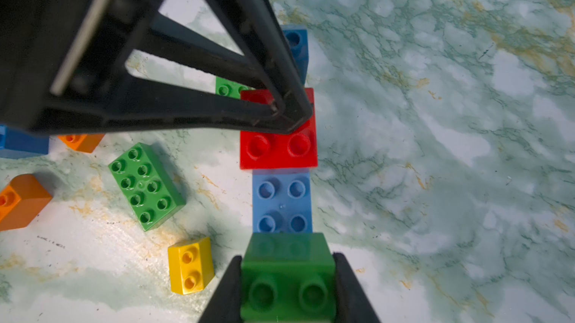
the green end brick at column 141, row 176 end-to-end length ... 62 mm
